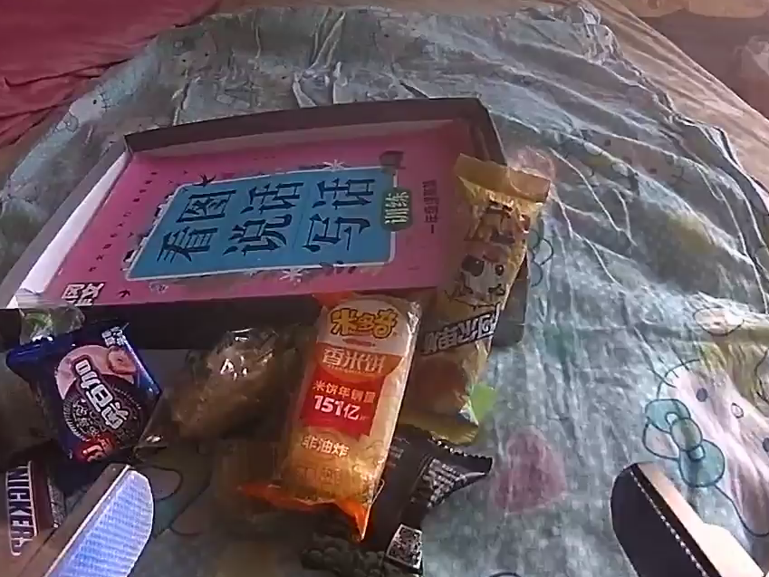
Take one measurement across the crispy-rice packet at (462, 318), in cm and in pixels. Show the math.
Actual size ≈ 11.4 cm
Edges: (430, 431), (506, 167)
Size in pixels = sqrt((506 - 430)^2 + (431 - 167)^2) = 275 px
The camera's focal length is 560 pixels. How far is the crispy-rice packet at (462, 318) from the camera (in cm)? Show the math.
Distance from the camera = focal length * actual size / size in pixels = 560 * 11.4 / 275 = 23.2 cm
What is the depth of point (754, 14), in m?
1.22
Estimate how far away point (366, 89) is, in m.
0.54
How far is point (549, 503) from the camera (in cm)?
19.9
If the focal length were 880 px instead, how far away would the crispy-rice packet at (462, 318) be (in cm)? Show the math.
Distance from the camera = focal length * actual size / size in pixels = 880 * 11.4 / 275 = 36.5 cm
